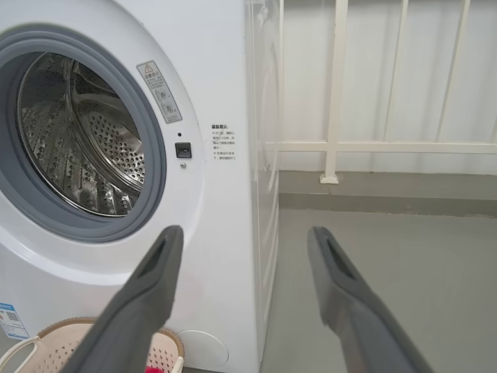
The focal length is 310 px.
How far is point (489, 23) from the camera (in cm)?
109.7
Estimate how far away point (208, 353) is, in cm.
60.8
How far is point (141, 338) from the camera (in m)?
0.075
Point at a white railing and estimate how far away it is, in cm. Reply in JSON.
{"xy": [330, 147], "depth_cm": 130.9}
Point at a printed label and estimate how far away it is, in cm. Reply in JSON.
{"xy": [148, 70], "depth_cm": 41.4}
